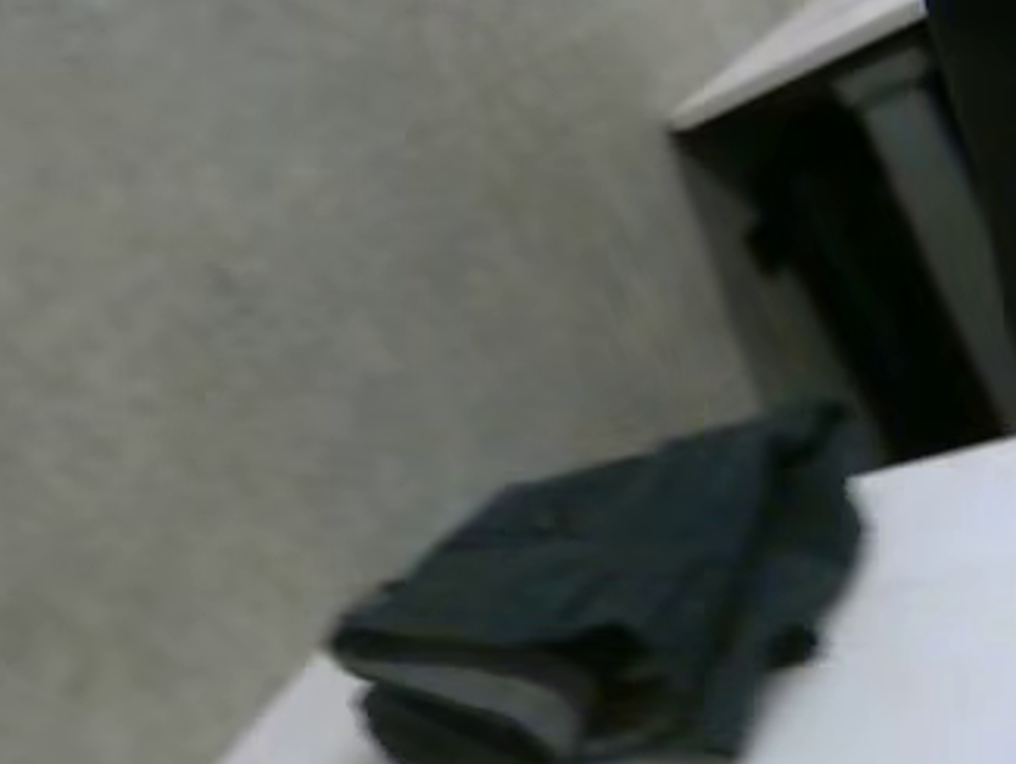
Can you estimate how wide the dark garment at (x=609, y=615) actually is? Roughly is fine. Tell me briefly.
Maybe 253 millimetres.
what depth is the dark garment at (x=609, y=615) at
Roughly is fine. Tell me briefly.
Depth: 525 millimetres.
